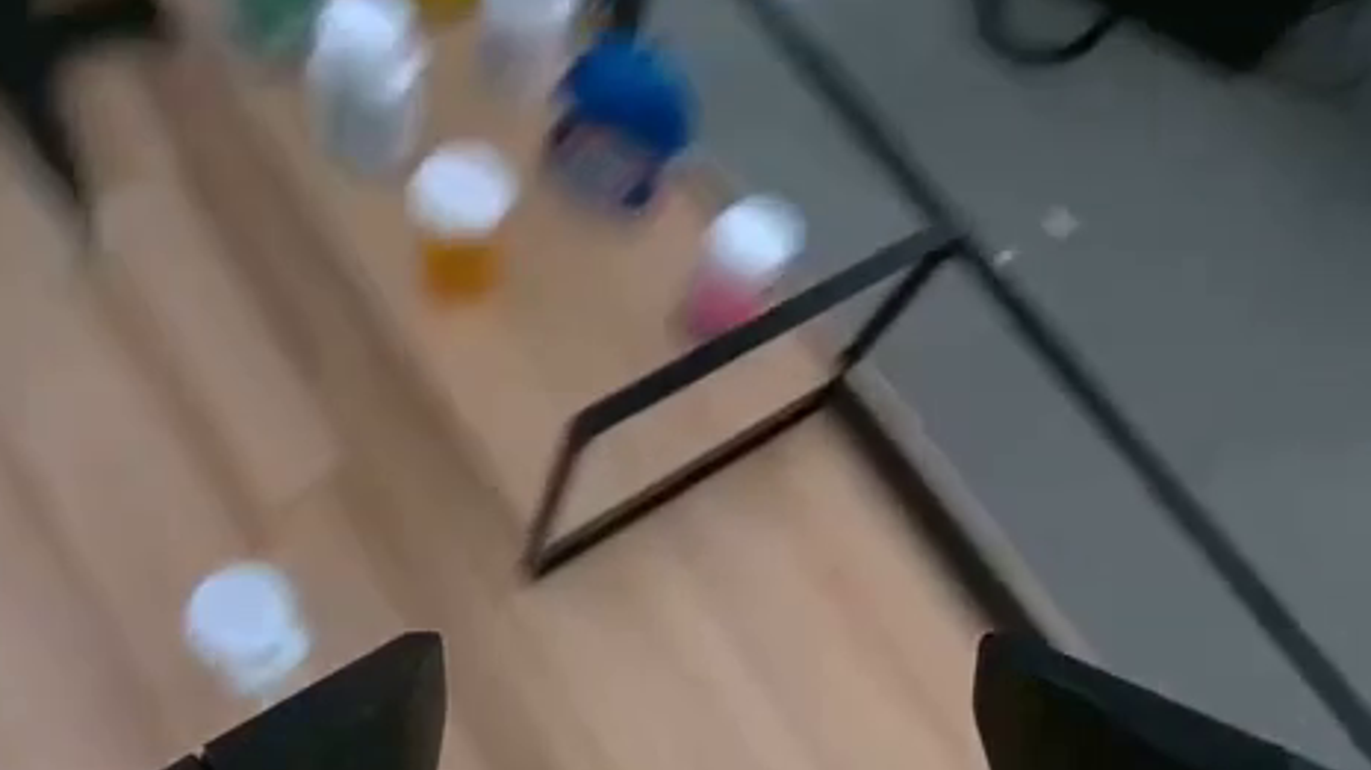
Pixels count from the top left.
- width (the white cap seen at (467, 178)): 50 mm
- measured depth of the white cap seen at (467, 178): 447 mm
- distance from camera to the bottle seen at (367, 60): 451 mm
